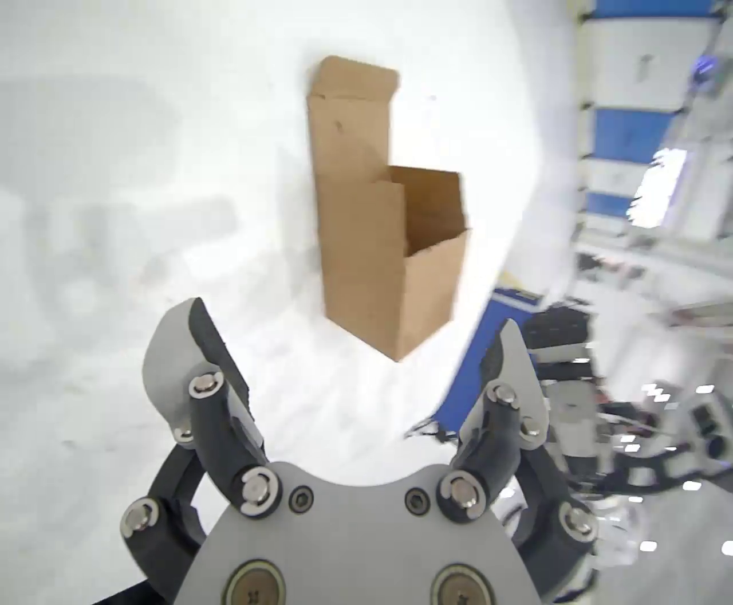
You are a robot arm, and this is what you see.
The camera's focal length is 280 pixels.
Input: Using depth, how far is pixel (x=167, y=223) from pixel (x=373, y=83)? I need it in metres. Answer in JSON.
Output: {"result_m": 0.159}
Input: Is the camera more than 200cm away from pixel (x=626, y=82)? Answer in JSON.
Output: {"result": true}
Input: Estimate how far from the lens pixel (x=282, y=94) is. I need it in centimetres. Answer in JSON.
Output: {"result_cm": 14.6}
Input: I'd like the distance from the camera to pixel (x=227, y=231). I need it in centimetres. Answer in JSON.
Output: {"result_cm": 15.4}
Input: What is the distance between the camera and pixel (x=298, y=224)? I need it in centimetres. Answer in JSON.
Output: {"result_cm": 18.7}
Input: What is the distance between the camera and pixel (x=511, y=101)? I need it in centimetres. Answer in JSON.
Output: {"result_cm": 34.3}
